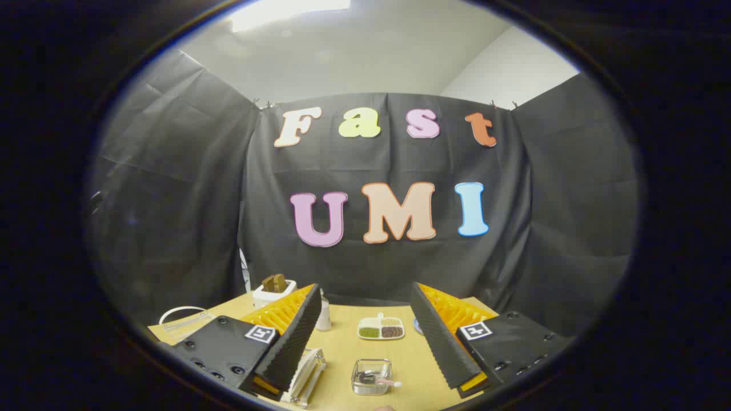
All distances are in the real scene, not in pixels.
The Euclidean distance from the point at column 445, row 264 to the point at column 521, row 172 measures 747 millimeters.
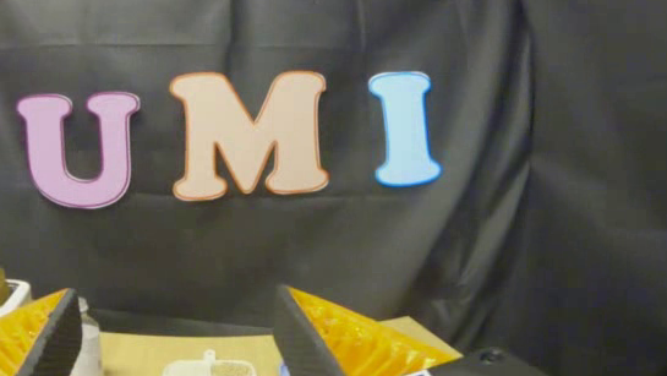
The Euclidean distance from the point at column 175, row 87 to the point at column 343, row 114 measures 384 millimeters.
